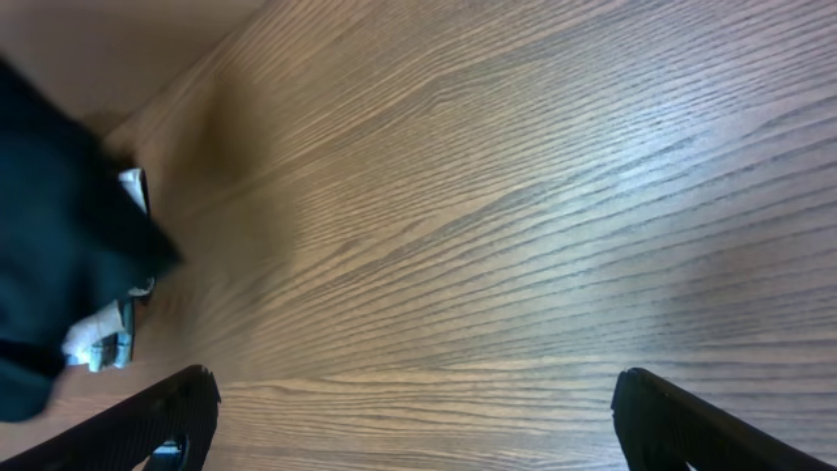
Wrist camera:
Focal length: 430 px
Would you say the black garment at [85, 247] is less than 0.2m from the gripper's fingertips? True or false?
Answer:
False
